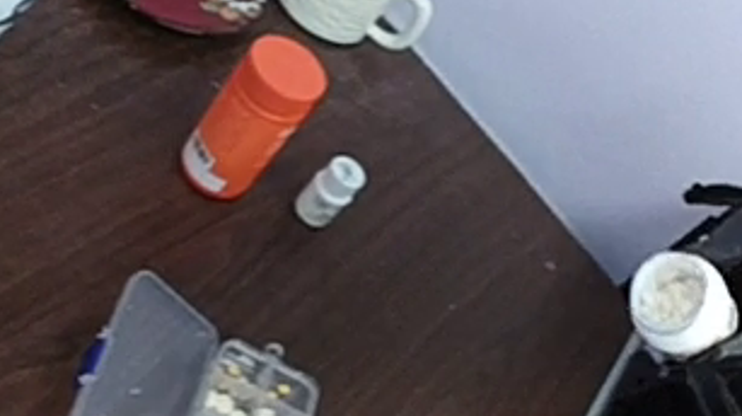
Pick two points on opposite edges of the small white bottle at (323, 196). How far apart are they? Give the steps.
Real size ≈ 5.6 cm
Endpoints: (301, 219), (357, 163)
Apparent size = √((357 - 301)² + (219 - 163)²) = 79 px
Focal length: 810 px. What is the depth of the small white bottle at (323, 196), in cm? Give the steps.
Depth = focal length × real size / apparent size = 810 × 5.6 / 79 = 57.4 cm
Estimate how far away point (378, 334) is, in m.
0.56
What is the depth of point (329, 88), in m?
0.66
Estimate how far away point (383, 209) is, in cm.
62.7
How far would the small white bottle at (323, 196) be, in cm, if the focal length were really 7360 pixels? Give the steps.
Depth = focal length × real size / apparent size = 7360 × 5.6 / 79 = 521.7 cm
